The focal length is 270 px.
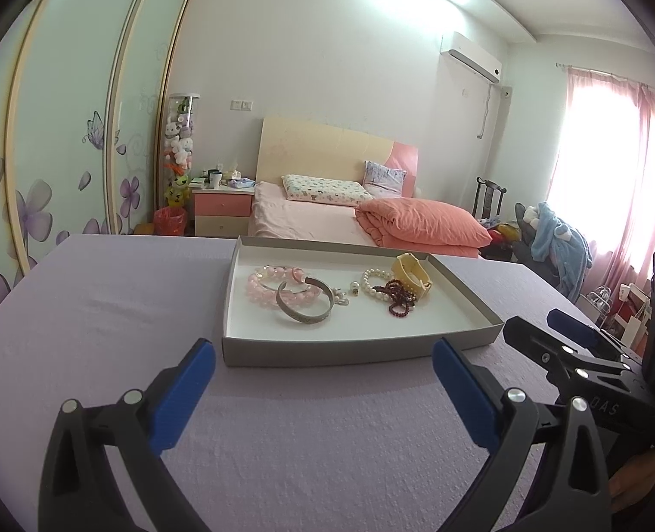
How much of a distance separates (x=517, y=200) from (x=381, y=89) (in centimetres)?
183.9

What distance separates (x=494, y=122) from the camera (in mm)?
2429

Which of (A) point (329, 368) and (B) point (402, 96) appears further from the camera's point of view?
(B) point (402, 96)

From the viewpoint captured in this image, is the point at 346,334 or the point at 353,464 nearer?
the point at 353,464

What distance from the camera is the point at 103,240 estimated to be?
33.5 centimetres

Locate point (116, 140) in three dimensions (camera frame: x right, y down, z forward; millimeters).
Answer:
(-1180, -707, 1001)

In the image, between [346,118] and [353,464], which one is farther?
[346,118]

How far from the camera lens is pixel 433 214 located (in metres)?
1.304

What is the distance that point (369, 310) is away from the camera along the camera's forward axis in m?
0.320

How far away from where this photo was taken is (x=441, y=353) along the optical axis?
10.0 centimetres

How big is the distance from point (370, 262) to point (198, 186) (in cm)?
172.9

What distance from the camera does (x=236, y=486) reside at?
0.117 m

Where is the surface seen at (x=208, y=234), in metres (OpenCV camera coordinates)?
(-0.908, -0.239, 1.874)

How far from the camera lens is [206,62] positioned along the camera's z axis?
1488mm

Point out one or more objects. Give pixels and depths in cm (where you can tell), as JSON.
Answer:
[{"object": "shallow grey tray", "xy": [352, 353], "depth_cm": 22.4}, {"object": "pink bead bracelet", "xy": [268, 284]}, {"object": "silver bangle", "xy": [303, 303]}]

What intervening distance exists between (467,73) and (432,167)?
4.193 feet

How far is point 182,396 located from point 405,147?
2.618 metres

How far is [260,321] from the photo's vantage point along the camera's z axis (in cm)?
26.5
